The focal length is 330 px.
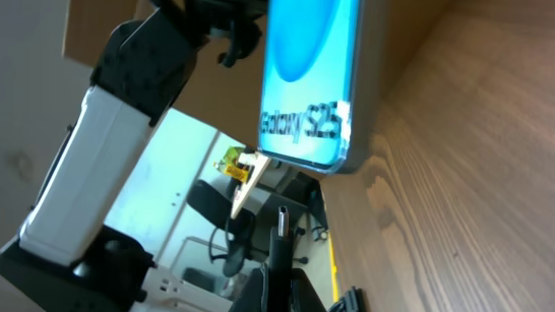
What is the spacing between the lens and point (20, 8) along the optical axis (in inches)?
84.76

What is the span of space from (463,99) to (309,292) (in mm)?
560

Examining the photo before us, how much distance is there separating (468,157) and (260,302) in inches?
19.37

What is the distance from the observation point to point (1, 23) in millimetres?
2187

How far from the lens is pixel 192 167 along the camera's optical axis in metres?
2.765

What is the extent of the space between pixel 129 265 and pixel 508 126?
50.1 centimetres

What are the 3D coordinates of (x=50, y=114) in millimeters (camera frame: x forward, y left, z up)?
(2464, 1701, 312)

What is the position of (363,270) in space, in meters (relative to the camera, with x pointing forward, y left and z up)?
(0.588, -0.155, -0.207)

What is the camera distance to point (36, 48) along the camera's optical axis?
227.1 cm

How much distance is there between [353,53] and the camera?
7.1cm

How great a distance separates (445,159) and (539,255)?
206 millimetres

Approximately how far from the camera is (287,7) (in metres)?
0.112

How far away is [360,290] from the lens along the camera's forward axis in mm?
569

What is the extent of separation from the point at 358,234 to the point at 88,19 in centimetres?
70.6

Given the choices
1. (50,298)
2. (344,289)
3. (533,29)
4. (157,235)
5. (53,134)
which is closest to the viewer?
(50,298)

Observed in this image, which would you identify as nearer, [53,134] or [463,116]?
[463,116]

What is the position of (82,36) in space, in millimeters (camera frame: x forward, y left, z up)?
(714, 420, 259)

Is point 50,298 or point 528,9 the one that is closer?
point 50,298

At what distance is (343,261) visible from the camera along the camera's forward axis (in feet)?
2.159

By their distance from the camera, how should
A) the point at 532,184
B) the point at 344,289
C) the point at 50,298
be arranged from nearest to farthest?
the point at 50,298 → the point at 532,184 → the point at 344,289

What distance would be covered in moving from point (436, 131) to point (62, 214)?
545 mm

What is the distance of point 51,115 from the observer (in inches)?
97.15

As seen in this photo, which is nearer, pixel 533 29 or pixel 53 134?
pixel 533 29
